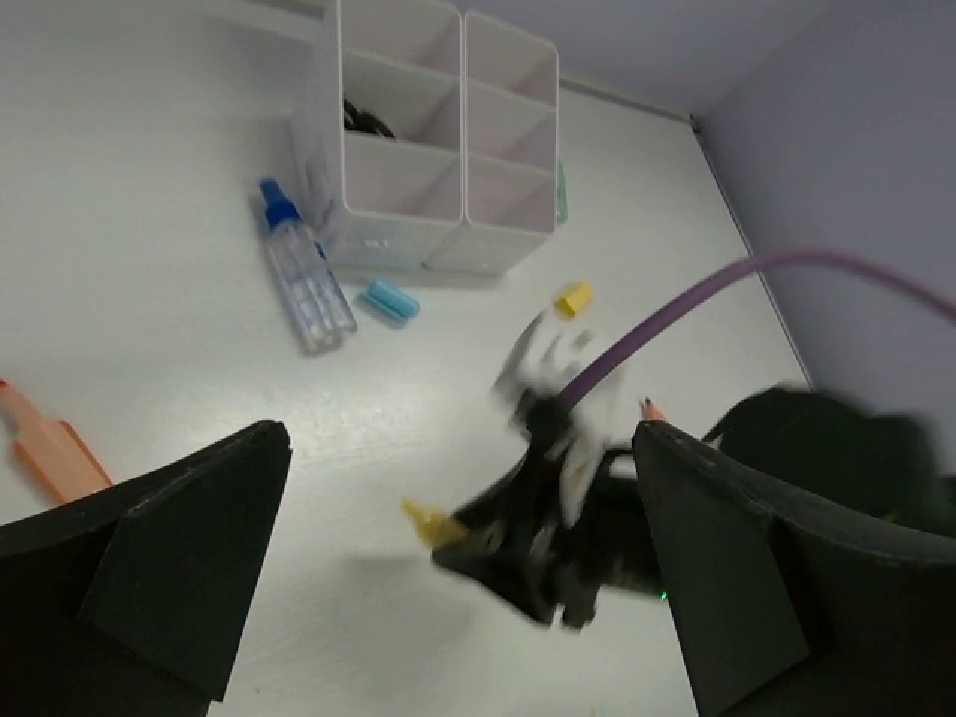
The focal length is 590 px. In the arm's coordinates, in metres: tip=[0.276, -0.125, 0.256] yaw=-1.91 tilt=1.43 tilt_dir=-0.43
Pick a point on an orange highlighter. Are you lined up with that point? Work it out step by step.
Orange highlighter: at (54, 454)
Going straight down, the gripper lands at: (253, 576)
Offset right in the picture ≈ -0.110 m
Offset up in the picture ≈ 0.047 m
Picture right, in the arm's axes = (cos(yaw), sin(yaw)) = (cos(-1.91), sin(-1.91)) = (-0.333, -0.943)
Picture up, in the arm's axes = (-sin(yaw), cos(yaw)) = (0.943, -0.333)
Move = offset right × picture right + offset up × picture up = -0.110 × (-0.333, -0.943) + 0.047 × (0.943, -0.333) = (0.081, 0.088) m
New position = tip + move = (0.276, -0.125) + (0.081, 0.088) = (0.357, -0.037) m
Length of the move = √(0.081² + 0.088²) = 0.120 m
Lined up (within 0.02 m)? 0.120 ≥ 0.02, so no
